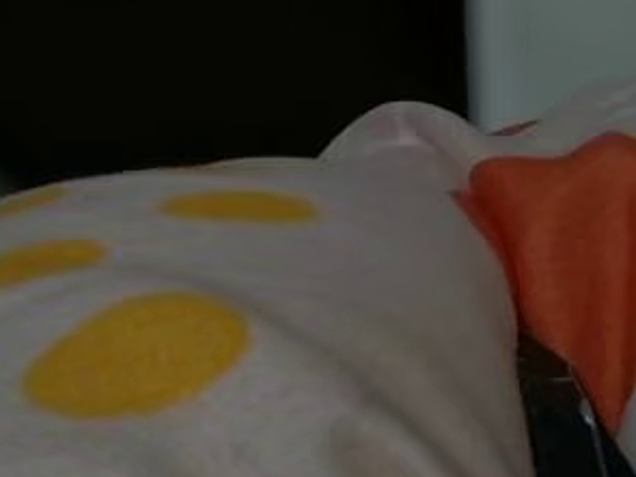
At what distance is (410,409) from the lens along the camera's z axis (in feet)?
0.208

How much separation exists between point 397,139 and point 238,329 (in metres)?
0.078

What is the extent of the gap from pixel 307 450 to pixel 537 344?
0.043 metres

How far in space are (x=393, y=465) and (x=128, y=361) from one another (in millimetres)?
20

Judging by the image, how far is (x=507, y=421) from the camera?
7.3 cm

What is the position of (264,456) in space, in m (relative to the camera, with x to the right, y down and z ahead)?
(-0.004, 0.014, 0.058)

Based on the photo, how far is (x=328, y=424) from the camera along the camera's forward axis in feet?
0.197

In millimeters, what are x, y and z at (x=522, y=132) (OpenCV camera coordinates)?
(34, -18, 147)

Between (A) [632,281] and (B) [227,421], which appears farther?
(A) [632,281]

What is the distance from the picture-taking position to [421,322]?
0.074 meters

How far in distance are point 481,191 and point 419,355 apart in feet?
0.168

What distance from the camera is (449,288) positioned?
86 mm

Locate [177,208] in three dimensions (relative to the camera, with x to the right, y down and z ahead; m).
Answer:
(-0.013, -0.003, 0.086)

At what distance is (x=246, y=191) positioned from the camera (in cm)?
9.0

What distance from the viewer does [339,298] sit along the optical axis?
0.235ft

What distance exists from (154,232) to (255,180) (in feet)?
0.054

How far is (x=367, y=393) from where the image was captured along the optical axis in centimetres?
6.2

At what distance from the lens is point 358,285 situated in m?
0.075
